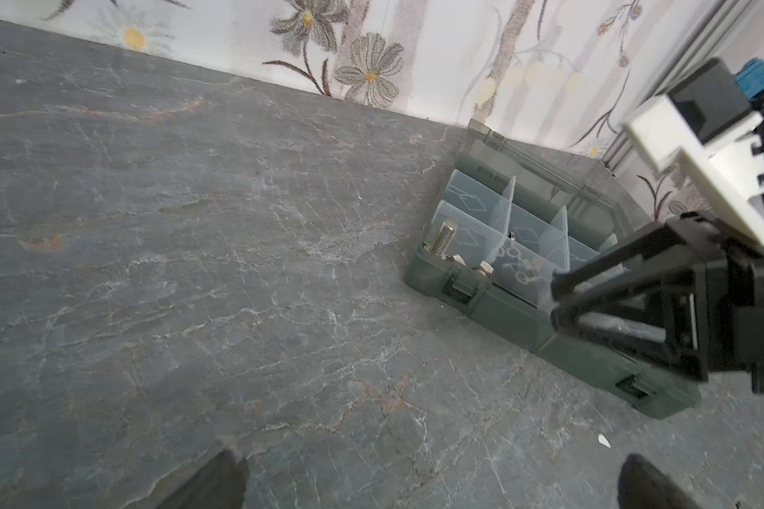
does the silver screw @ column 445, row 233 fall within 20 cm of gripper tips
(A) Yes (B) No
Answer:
B
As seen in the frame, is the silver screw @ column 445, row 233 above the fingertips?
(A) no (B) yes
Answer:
B
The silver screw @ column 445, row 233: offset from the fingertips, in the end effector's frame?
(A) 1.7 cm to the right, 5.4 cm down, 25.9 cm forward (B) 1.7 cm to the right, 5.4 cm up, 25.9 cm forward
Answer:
A
